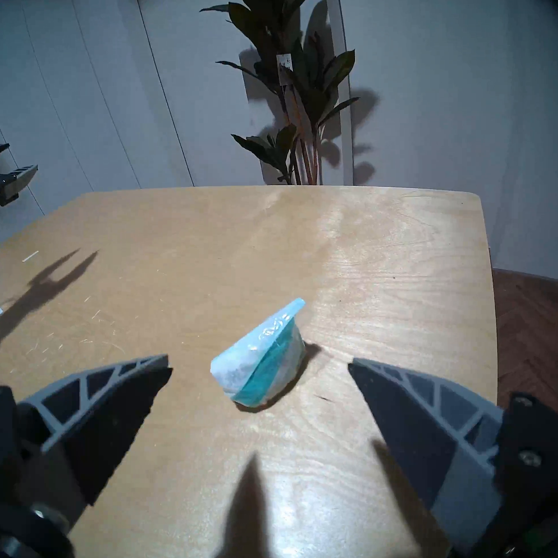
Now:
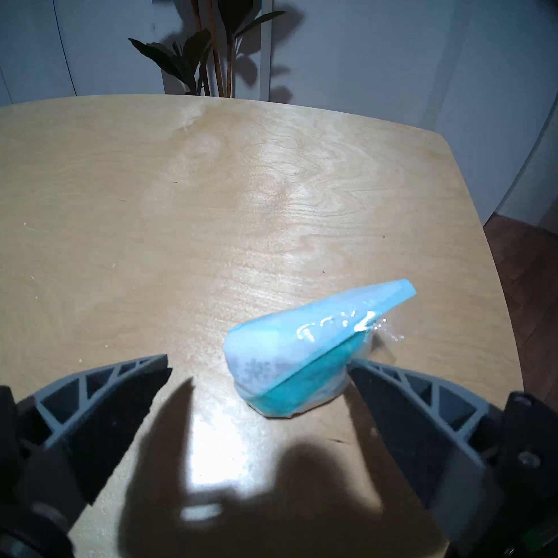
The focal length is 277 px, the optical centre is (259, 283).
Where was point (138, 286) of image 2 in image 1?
[221, 306]
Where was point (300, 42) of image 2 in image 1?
[377, 122]
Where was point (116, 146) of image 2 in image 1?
[218, 224]
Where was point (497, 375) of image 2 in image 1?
[473, 376]
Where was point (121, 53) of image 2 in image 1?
[226, 146]
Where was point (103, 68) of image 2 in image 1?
[212, 158]
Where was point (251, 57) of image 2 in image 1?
[333, 141]
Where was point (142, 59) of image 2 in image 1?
[242, 151]
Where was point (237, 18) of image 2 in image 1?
[318, 111]
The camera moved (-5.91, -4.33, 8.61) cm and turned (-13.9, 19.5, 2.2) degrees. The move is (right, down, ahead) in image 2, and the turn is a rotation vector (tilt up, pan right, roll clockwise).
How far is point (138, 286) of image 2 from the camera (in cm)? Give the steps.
In image 1: (221, 306)
Lens distortion: small
Without the rotation = (221, 306) rotated by (13.9, -19.5, -2.2) degrees = (114, 240)
Disparity in y = 240 - 286 = -46 px
Pixels from centre = 240 - 283 = -43 px
Depth = (focal length * move down - pixels from centre * move ahead) / disparity = (277 * (-4.33) - (-43) * 8.61) / (-46) = (-1199.41 - (-370.23)) / (-46) = -829.18 / (-46) = 18.0 cm
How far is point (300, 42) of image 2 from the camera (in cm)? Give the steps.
In image 1: (377, 122)
Lens distortion: too large to triangulate
Depth ~ 112.8 cm
